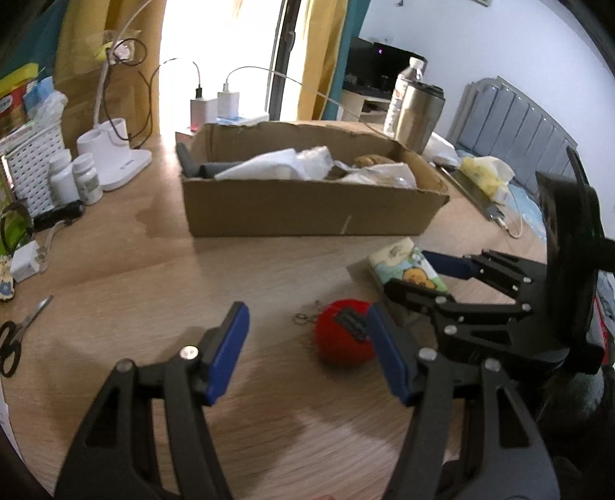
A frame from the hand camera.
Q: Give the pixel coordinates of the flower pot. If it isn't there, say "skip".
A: skip
Q: Now find how far the point at column 152, row 360 is from the pack at column 408, row 269. Answer in a sentence. If it isn't there, say "skip".
A: It comes to 20.2 cm.
Q: Looking at this photo, is the point at column 132, row 142 farther from the camera than the point at column 383, row 78? (Y/N)
A: N.
